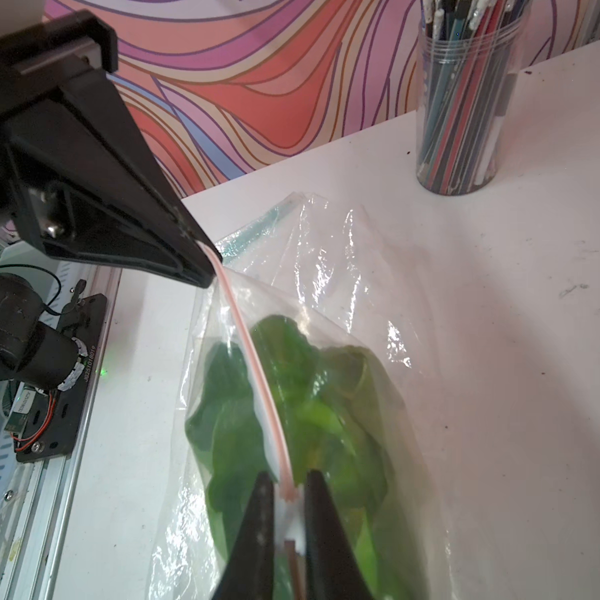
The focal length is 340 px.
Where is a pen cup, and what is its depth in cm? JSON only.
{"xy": [467, 71], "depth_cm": 28.3}
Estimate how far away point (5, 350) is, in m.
0.313
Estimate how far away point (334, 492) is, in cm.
11.5
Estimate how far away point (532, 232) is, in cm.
32.6
